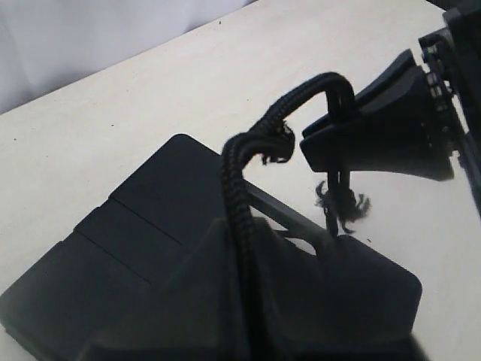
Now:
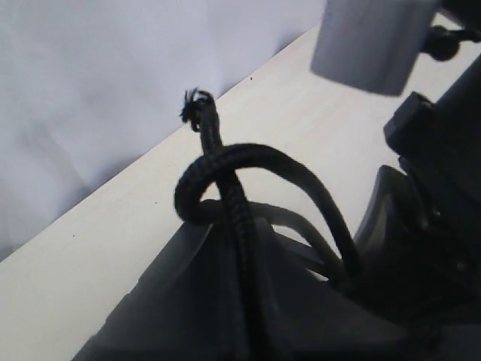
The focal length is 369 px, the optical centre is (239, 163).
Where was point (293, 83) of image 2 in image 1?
[261, 41]
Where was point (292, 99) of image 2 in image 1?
[259, 56]
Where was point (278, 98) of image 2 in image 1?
[245, 52]
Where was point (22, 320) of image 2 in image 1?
out of view
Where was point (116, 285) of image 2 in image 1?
[66, 200]
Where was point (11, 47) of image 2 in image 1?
out of view
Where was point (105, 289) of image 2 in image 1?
[53, 203]
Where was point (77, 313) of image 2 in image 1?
[19, 221]
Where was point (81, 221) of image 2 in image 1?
[22, 127]
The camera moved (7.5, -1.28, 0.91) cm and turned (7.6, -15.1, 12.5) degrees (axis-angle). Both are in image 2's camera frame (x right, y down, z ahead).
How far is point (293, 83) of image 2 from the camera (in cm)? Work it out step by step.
Match in image 1: (261, 41)
Lens distortion: small
Without the rotation = (261, 41) rotated by (-7.6, 15.1, -12.5) degrees = (337, 77)
Parallax in x = 337 − 293 = 44 px
Pixels from centre = 337 − 239 = 98 px
Depth = (focal length × move right − pixels from centre × move ahead) / parallax = (369 × 7.5 − 98 × 0.91) / 44 = (2767.5 − 89.18) / 44 = 2678.32 / 44 = 60.9 cm
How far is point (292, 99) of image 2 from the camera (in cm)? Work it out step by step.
Match in image 1: (259, 56)
Lens distortion: small
Without the rotation = (259, 56) rotated by (-7.6, 15.1, -12.5) degrees = (338, 91)
Parallax in x = 338 − 292 = 46 px
Pixels from centre = 338 − 239 = 99 px
Depth = (focal length × move right − pixels from centre × move ahead) / parallax = (369 × 7.5 − 99 × 0.91) / 46 = (2767.5 − 90.09) / 46 = 2677.41 / 46 = 58.2 cm
